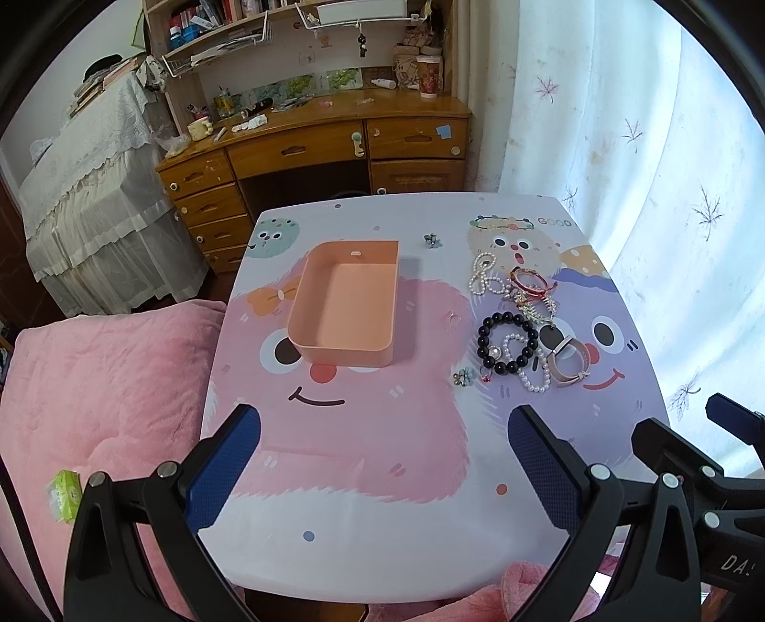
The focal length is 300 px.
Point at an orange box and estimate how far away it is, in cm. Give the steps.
Location: (344, 307)
Edge pixels: (294, 298), (395, 305)
Apparent size = √((395 − 294)² + (305 − 298)²) = 101 px
Actual size ≈ 13.7 cm
Depth = focal length × actual size / apparent size = 300 × 13.7 / 101 = 40.7 cm
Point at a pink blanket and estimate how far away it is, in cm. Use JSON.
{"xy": [134, 372], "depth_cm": 51.3}
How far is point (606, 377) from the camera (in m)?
0.32
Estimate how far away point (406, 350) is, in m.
0.37
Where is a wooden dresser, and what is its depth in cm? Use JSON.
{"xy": [410, 141], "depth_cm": 82.7}
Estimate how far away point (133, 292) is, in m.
1.18
